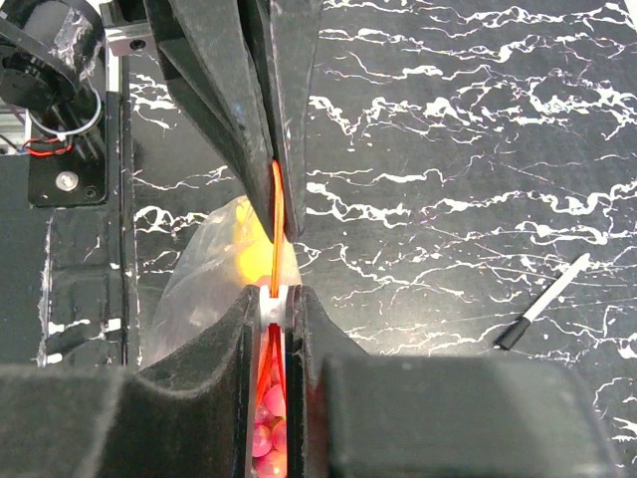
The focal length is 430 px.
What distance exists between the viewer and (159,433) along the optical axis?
0.133ft

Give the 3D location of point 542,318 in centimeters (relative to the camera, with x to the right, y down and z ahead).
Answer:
(24.1, 8.6, 47.3)

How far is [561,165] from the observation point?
540mm

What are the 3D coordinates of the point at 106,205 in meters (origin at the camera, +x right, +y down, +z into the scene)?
(-0.204, -0.032, 0.407)

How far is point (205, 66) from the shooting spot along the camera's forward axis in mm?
120

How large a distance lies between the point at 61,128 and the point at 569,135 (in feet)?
1.916

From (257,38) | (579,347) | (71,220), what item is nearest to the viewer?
(257,38)

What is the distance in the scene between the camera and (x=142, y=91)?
44.9 centimetres

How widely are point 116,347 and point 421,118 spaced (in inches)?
16.09

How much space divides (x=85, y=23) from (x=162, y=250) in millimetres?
197

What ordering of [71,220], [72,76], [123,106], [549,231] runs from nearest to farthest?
1. [72,76]
2. [71,220]
3. [123,106]
4. [549,231]

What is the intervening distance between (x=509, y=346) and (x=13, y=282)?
18.74 inches

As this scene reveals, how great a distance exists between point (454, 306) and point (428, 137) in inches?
7.71

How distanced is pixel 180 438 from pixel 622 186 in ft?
2.120

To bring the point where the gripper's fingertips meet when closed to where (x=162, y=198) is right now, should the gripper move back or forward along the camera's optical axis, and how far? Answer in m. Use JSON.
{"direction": "forward", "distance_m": 0.271}

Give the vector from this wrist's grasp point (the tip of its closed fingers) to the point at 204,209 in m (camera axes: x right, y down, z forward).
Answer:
(-0.099, -0.048, 0.278)

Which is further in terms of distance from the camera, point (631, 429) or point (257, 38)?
point (631, 429)

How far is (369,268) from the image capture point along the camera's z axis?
446mm

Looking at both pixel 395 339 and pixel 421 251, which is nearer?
pixel 395 339

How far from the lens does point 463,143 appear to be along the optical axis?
517mm

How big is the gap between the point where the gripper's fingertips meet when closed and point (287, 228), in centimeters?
2.3

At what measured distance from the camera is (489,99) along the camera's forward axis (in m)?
0.546

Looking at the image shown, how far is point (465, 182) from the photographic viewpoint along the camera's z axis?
0.501m

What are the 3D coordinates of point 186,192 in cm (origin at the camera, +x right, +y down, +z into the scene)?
(-13.2, -4.6, 42.7)

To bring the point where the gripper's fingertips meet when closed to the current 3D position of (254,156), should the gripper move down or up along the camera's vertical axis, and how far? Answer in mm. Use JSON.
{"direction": "up", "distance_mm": 45}

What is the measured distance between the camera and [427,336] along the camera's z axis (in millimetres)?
438
